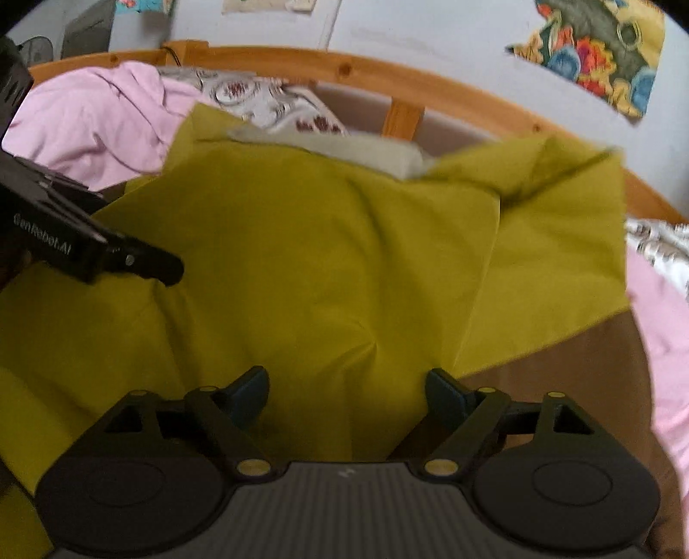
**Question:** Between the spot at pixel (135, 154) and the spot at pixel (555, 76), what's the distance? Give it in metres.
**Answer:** 0.592

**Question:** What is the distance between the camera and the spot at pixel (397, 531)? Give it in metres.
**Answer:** 0.040

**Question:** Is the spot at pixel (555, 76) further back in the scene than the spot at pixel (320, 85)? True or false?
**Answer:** False.

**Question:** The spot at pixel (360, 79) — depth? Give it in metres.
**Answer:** 0.395

